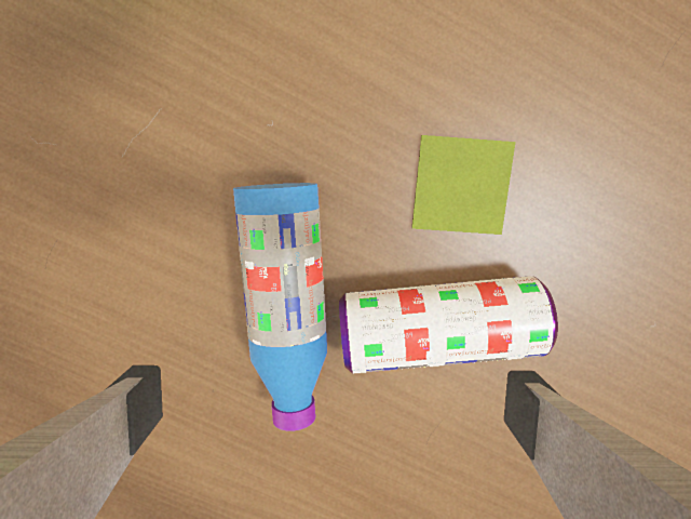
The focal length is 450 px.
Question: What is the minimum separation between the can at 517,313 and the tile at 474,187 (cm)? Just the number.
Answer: 3.1

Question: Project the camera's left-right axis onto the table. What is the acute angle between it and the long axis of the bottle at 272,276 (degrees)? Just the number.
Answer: 87

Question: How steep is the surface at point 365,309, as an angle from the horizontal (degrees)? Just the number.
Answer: 52

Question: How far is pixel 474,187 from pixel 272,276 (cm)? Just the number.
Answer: 14.8

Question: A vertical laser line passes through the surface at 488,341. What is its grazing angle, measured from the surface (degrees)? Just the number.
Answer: 83

